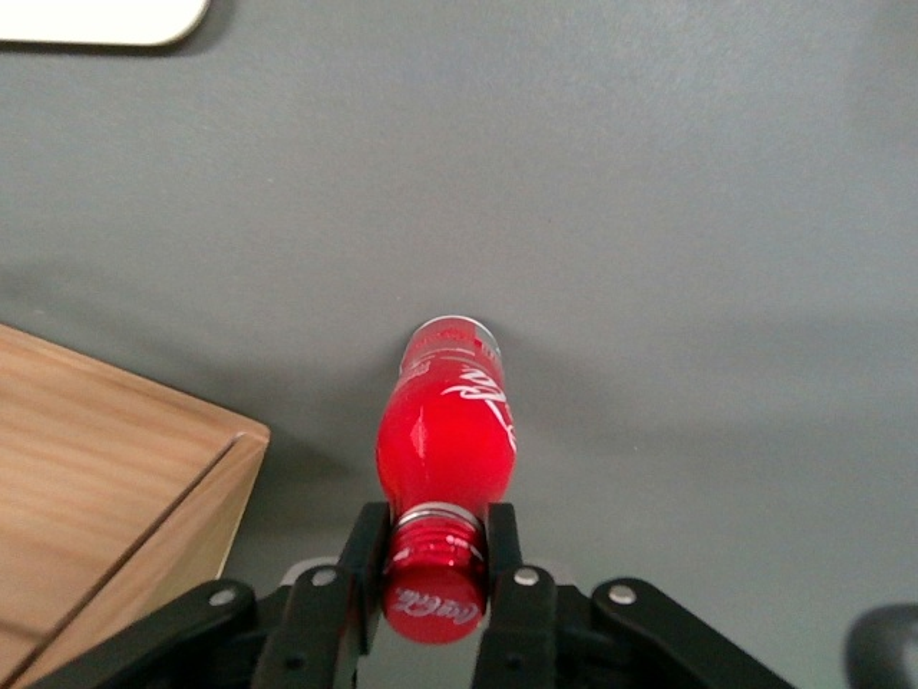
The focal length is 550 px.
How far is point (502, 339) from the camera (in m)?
0.316
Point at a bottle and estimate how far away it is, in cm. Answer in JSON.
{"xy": [445, 441], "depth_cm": 18.0}
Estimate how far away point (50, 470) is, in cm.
22.2
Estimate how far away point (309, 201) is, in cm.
29.1
